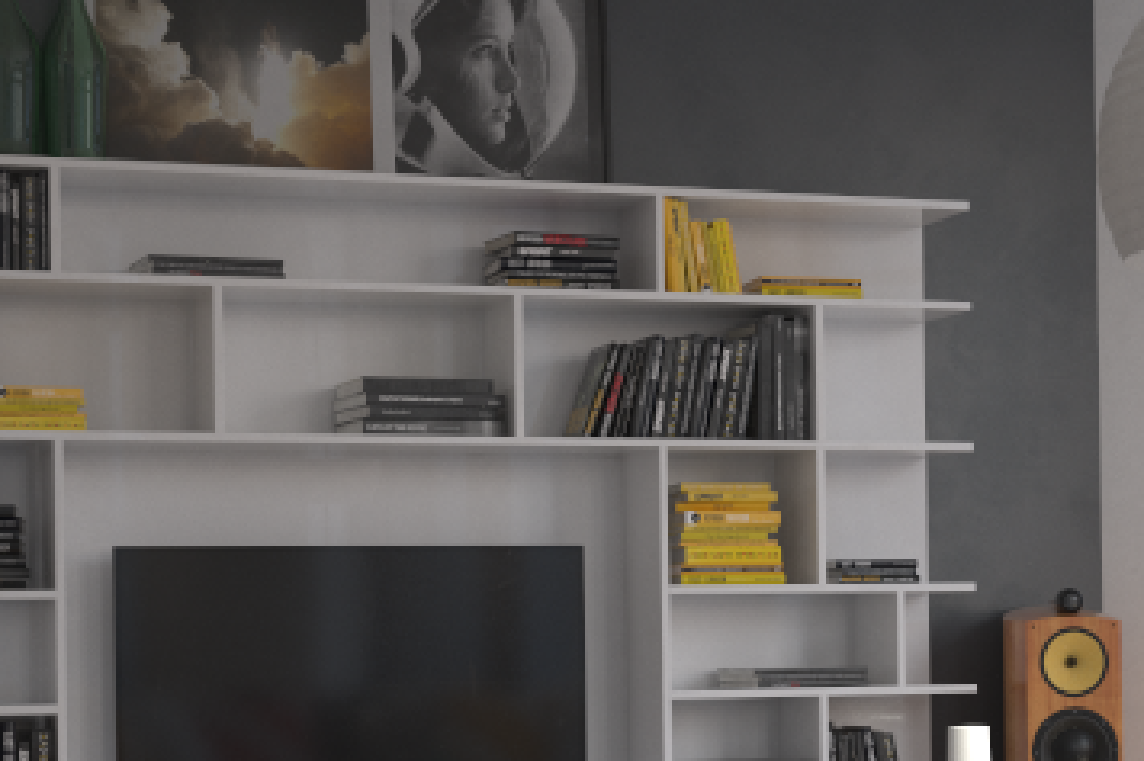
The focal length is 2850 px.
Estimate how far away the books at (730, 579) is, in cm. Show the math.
Endpoints: (676, 578), (784, 578)
Real span: about 26.5 cm
Span in the image = 784 - 676 = 108 px
Depth = focal length * real span / span in the image = 2850 * 26.5 / 108 = 699.3 cm
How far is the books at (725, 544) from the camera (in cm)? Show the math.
Endpoints: (672, 545), (778, 545)
Real span: about 26.1 cm
Span in the image = 778 - 672 = 106 px
Depth = focal length * real span / span in the image = 2850 * 26.1 / 106 = 701.7 cm
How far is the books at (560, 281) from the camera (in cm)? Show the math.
Endpoints: (489, 279), (616, 279)
Real span: about 30.6 cm
Span in the image = 616 - 489 = 127 px
Depth = focal length * real span / span in the image = 2850 * 30.6 / 127 = 686.7 cm
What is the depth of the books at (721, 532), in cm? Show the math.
Endpoints: (678, 533), (778, 533)
Real span: about 24.6 cm
Span in the image = 778 - 678 = 100 px
Depth = focal length * real span / span in the image = 2850 * 24.6 / 100 = 701.1 cm
